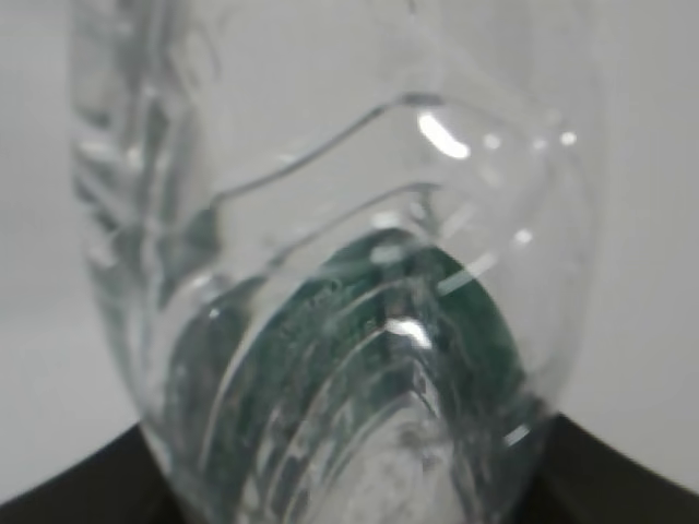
**From the camera's point of view, which is nearer: point x=30, y=507 or point x=675, y=264? Answer in a sentence.**
It's point x=30, y=507.

**What's the distance from my viewpoint to point x=7, y=59? Answer in a sentence.**
It's about 9.6 inches away.

**So how far away from us is point x=643, y=245 in this picture? Tell me briefly.**
16.4 inches.

